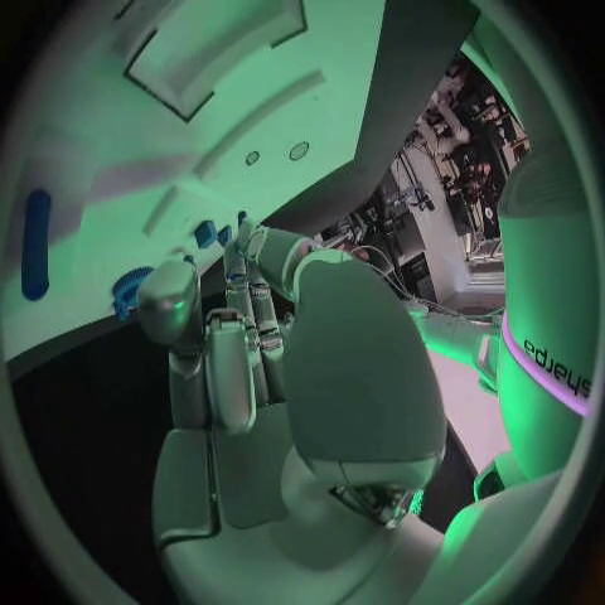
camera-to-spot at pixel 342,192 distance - 34.4 cm
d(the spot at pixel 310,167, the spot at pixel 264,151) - 8.6 cm
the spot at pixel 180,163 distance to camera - 8.3 cm
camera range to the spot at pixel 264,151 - 11.9 cm
